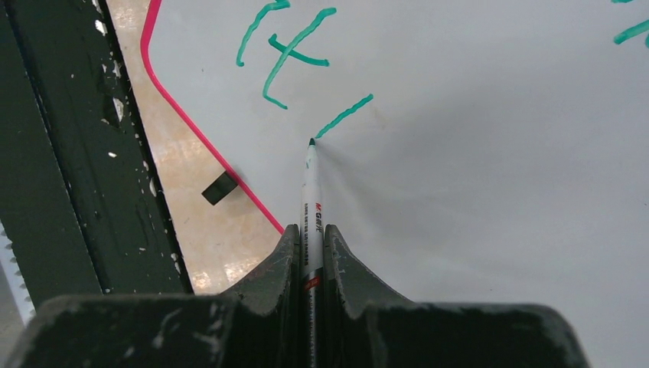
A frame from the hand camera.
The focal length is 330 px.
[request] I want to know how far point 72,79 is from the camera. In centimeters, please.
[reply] 24.8 cm
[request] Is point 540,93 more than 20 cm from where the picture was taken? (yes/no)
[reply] no
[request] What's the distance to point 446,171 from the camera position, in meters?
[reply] 0.150 m
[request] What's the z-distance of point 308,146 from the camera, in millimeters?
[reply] 187 mm
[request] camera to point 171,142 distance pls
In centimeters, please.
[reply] 26.1 cm
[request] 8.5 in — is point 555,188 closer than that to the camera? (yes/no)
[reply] yes
